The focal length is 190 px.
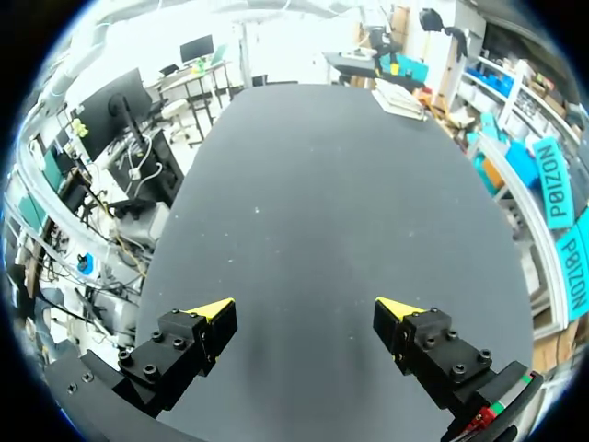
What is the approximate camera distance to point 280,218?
26.1cm

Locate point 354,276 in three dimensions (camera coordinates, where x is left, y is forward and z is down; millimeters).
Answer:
(-58, 220, 56)

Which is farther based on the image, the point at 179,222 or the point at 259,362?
the point at 179,222

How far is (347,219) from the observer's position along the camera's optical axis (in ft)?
0.860

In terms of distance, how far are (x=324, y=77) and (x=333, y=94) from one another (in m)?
2.285

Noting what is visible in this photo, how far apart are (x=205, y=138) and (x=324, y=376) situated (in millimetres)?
502

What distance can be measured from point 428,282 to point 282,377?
0.691 ft

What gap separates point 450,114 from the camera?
1.799m

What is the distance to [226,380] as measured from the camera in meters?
0.150

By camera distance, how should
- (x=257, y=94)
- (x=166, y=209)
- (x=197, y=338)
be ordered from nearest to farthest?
(x=197, y=338) → (x=257, y=94) → (x=166, y=209)

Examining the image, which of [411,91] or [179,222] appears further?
[411,91]

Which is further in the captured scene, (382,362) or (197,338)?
(382,362)

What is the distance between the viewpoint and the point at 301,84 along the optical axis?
59.8 cm

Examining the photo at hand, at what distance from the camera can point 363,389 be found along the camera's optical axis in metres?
0.149

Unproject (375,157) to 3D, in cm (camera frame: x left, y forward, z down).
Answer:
(-13.7, 34.2, -14.0)

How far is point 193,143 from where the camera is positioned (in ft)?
5.426

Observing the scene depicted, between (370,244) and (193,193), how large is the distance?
0.287 m

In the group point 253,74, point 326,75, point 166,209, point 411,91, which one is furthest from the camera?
point 326,75

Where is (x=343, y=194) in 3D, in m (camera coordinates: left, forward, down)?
(-0.058, 0.286, -0.052)

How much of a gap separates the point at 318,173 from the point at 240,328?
252 mm

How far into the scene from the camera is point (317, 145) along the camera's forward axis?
1.159ft

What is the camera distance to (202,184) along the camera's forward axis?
298 mm

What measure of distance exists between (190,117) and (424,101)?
3.716 metres
